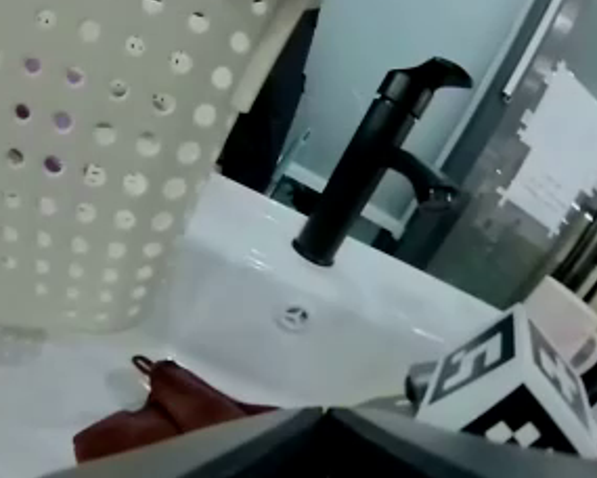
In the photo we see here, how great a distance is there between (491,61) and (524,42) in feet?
0.444

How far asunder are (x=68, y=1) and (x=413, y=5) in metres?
1.178

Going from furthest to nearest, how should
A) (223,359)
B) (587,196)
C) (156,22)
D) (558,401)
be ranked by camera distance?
(587,196)
(223,359)
(558,401)
(156,22)

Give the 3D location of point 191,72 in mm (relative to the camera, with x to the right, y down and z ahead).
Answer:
(-27, -41, 72)

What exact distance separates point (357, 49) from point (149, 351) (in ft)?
3.466

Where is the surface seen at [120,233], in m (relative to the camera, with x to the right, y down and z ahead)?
(-0.054, -0.002, 0.090)

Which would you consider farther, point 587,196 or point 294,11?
point 587,196

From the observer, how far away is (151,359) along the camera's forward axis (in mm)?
247

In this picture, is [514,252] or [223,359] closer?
[223,359]

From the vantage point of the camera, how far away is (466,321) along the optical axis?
12.77 inches

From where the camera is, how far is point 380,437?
8.0 centimetres

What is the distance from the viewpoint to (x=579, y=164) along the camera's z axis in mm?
984

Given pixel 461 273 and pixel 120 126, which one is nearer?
pixel 120 126

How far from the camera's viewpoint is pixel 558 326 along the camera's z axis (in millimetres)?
277

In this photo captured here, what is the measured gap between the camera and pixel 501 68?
877mm

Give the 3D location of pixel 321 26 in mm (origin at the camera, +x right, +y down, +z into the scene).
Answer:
(68, -700, 929)

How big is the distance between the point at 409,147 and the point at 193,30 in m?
1.115

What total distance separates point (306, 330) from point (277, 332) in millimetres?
25

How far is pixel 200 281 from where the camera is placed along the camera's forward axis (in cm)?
24.8

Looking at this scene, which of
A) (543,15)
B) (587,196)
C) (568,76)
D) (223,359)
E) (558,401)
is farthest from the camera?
(587,196)

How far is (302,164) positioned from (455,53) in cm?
66.4

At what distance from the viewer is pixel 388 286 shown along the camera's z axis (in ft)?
1.025

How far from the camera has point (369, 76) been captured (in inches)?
38.63
